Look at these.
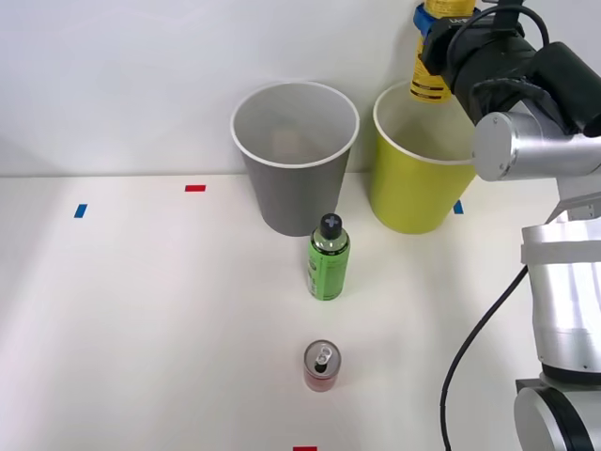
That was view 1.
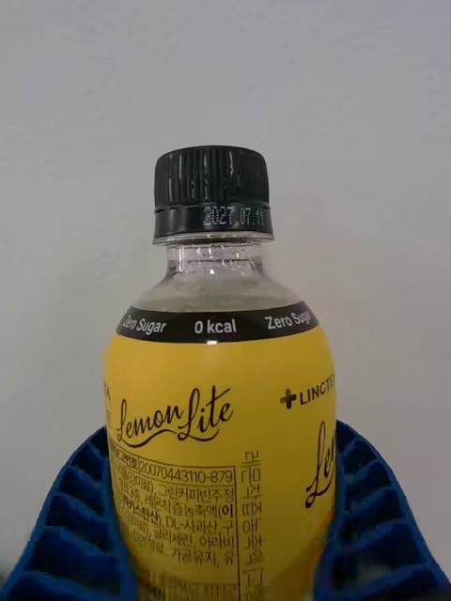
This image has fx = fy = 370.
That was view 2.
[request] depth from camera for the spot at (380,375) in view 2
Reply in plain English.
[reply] The camera is separated from the spot at (380,375) in view 2 by 19.0 centimeters.
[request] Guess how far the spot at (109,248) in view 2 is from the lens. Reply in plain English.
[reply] The spot at (109,248) in view 2 is at a depth of 19.0 centimeters.
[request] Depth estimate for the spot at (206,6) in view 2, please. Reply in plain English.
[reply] The depth at the spot at (206,6) in view 2 is 17.0 centimeters.
